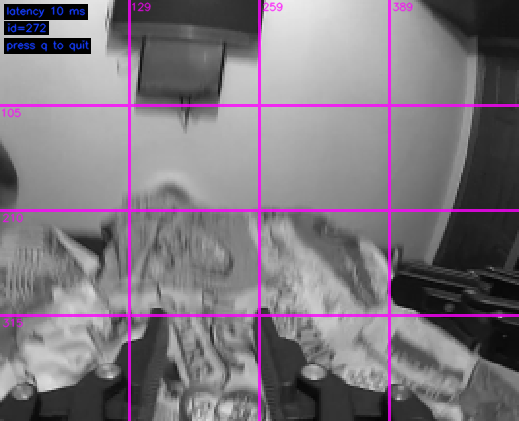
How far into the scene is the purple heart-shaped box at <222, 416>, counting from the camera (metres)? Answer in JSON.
{"result_m": 0.26}
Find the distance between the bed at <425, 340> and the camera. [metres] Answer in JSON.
{"result_m": 0.46}
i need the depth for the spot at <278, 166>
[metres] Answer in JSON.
{"result_m": 1.63}
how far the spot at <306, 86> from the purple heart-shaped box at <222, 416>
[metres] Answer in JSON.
{"result_m": 1.57}
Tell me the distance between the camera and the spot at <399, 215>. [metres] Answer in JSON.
{"result_m": 1.99}
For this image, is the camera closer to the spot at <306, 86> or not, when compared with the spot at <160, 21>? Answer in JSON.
{"result": false}
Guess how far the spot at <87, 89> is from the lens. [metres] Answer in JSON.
{"result_m": 1.20}
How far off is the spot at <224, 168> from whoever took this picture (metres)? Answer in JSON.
{"result_m": 1.55}
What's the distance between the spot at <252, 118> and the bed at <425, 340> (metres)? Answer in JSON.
{"result_m": 1.31}
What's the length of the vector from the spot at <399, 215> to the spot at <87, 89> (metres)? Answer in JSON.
{"result_m": 2.13}
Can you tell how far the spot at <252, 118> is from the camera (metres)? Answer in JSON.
{"result_m": 1.50}
